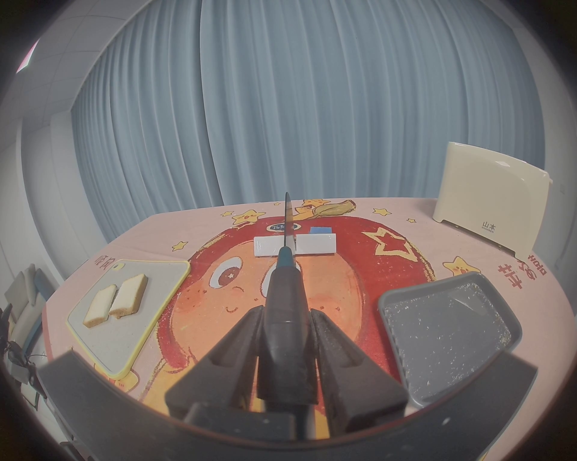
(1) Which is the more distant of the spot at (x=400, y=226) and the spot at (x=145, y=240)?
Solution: the spot at (x=145, y=240)
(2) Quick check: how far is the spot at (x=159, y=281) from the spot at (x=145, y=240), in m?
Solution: 0.250 metres
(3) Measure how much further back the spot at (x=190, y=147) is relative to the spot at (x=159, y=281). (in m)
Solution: 0.662 metres
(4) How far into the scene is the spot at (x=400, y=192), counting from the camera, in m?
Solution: 0.822 metres
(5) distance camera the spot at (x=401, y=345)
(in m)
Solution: 0.087 metres
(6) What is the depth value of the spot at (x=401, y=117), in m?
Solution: 0.607 metres
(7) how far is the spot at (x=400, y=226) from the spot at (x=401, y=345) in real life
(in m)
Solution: 0.221 metres
